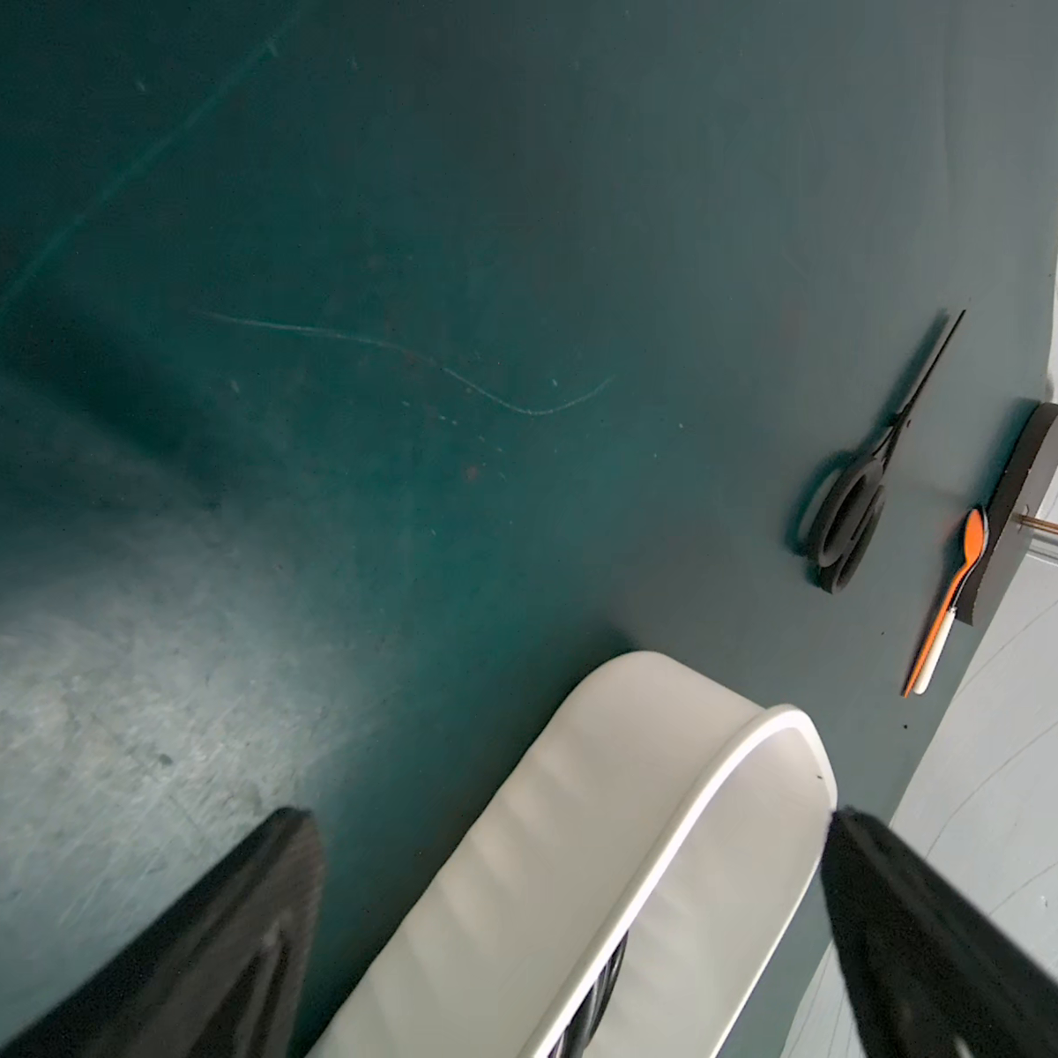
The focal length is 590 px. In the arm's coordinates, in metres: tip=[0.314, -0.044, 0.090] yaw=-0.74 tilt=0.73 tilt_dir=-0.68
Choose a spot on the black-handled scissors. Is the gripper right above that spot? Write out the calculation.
Black-handled scissors: pixel (850, 512)
Where the gripper would land: (364, 623)
Offset right in the picture ≈ 0.259 m
Offset up in the picture ≈ -0.046 m (as if seen from straight overhead; perspective puts the point's pixel above the landing spot)
Picture right, in the arm's axes = (cos(yaw), sin(yaw)) = (cos(-0.74), sin(-0.74)) = (0.738, -0.674)
Picture up, in the arm's axes = (-sin(yaw), cos(yaw)) = (0.674, 0.738)
Move = offset right * picture right + offset up * picture up = 0.259 * (0.738, -0.674) + (-0.046) * (0.674, 0.738) = (0.160, -0.209) m
Goal = tip + move = (0.314, -0.044) + (0.160, -0.209) = (0.474, -0.253) m
Distance to move = sqrt(0.160^2 + (-0.209)^2) = 0.263 m
Lined up (within 0.02 m)? 0.263 >= 0.02, so no
